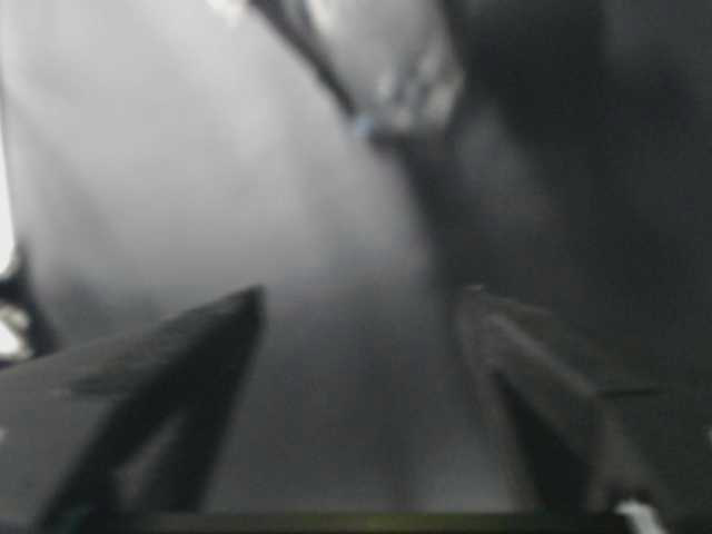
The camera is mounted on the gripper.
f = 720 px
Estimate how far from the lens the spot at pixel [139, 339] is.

Roughly 11.2cm.

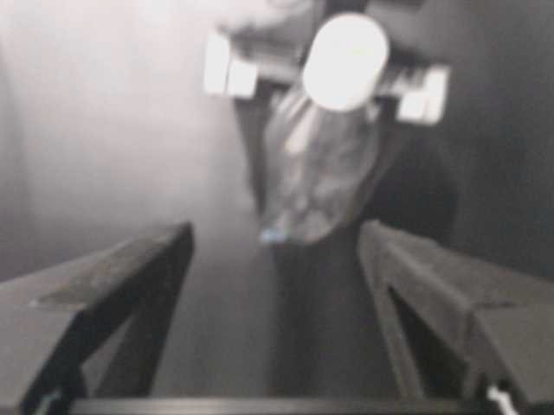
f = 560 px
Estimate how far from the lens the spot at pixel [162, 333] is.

Roughly 12.9cm.

